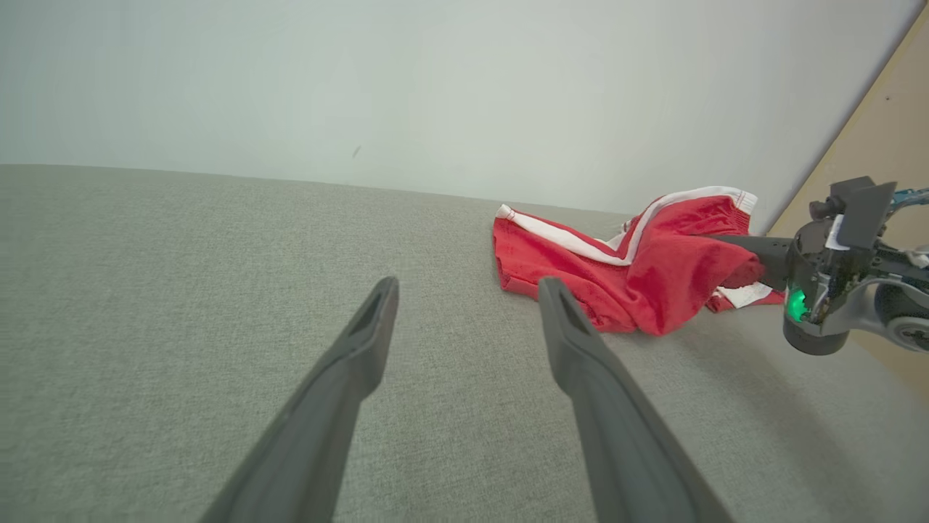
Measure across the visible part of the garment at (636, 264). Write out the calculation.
Real span ≈ 19.5 cm
Edges: (499, 277), (753, 254)
Span in pixels = √((753 − 499)² + (277 − 254)²) = 255 px
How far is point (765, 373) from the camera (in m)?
0.326
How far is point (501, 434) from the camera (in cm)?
20.7
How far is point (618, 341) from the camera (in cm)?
29.7
